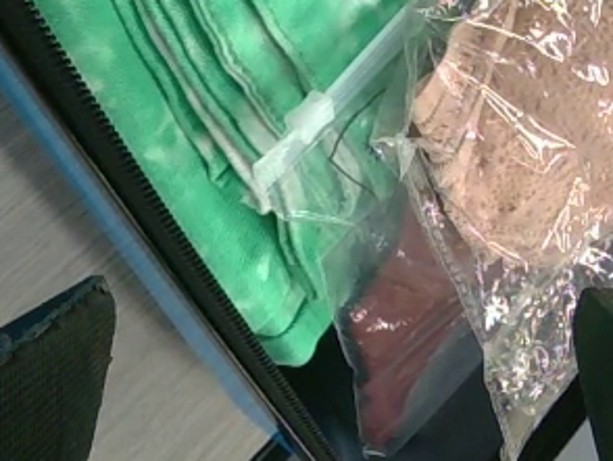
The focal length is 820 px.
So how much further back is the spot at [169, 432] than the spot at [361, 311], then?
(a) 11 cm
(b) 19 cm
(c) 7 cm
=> (a) 11 cm
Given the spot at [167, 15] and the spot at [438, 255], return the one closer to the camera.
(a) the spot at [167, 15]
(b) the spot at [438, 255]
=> (a) the spot at [167, 15]
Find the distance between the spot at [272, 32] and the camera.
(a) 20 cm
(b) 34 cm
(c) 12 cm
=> (a) 20 cm
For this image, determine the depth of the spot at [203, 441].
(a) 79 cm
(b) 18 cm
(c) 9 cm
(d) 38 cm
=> (d) 38 cm
